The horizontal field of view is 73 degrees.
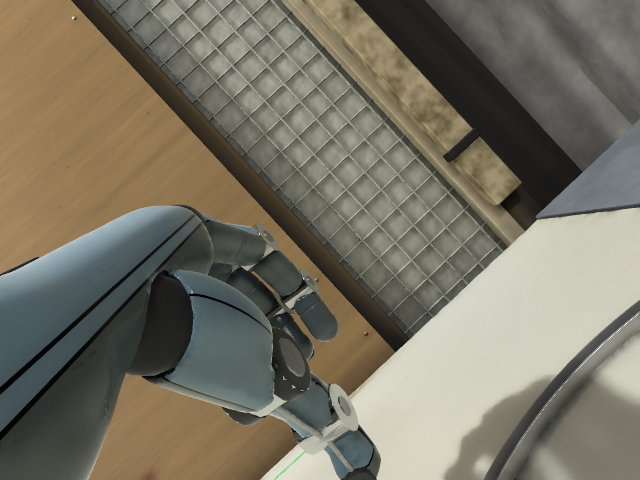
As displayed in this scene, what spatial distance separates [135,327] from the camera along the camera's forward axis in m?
0.090

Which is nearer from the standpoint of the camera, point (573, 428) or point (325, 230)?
point (573, 428)

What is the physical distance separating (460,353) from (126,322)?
0.303 metres

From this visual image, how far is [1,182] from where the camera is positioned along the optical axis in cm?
47.0

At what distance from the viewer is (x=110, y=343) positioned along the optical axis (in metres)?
0.077

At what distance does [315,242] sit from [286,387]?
361mm

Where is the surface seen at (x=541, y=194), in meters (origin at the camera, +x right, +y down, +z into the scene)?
(0.276, -0.057, 0.541)

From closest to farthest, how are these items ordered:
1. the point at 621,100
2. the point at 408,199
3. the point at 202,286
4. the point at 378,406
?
the point at 202,286 → the point at 378,406 → the point at 408,199 → the point at 621,100

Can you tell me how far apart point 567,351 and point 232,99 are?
42.7 centimetres

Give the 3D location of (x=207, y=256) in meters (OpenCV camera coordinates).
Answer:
(-0.035, 0.005, 0.134)

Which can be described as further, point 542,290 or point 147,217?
point 542,290

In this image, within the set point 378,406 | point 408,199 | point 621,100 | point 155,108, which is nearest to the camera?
point 378,406

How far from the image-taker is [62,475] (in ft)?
0.199

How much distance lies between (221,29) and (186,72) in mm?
66

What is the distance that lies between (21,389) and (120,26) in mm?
533

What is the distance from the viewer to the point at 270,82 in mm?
517

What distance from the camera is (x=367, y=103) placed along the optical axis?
0.514 m

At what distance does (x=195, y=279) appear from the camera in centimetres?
11.1

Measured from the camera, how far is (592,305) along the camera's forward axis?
0.261 m

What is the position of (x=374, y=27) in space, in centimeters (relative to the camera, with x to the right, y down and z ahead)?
(6.1, -23.7, 48.5)

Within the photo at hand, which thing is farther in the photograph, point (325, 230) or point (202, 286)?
point (325, 230)

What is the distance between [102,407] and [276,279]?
5.58 inches

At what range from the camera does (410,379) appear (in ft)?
1.216
